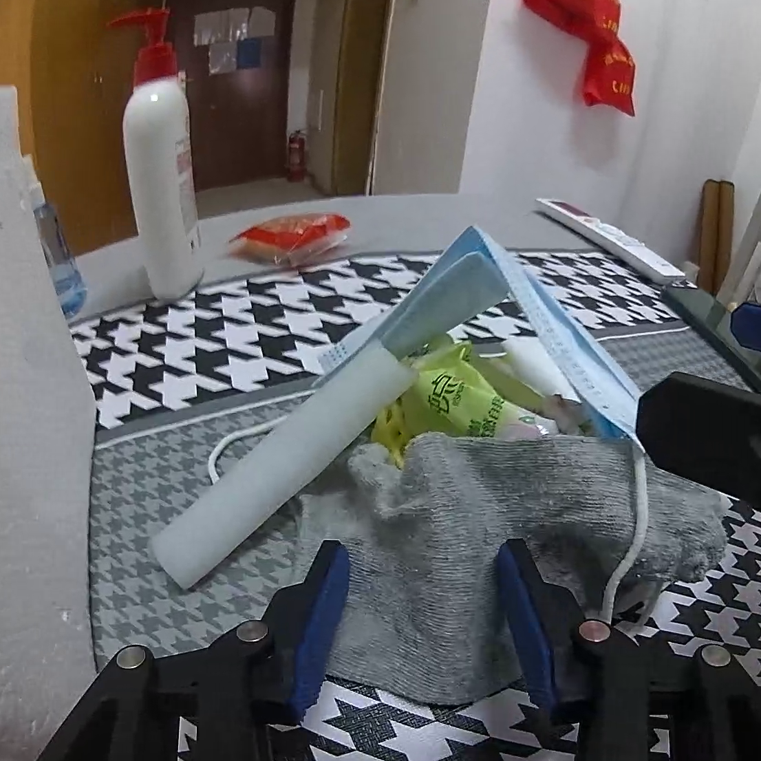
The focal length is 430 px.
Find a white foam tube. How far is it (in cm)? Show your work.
Location: (343, 406)
Endpoints: (262, 441), (303, 486)
Apparent size = √((303 − 262)² + (486 − 441)²) = 61 px
Real size ≈ 2.1 cm
Depth = focal length × real size / apparent size = 430 × 2.1 / 61 = 14.8 cm
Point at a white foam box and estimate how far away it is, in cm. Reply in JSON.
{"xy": [599, 232], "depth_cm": 36.7}
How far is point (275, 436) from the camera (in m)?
0.136
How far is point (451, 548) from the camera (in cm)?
10.9
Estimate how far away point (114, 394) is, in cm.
17.5
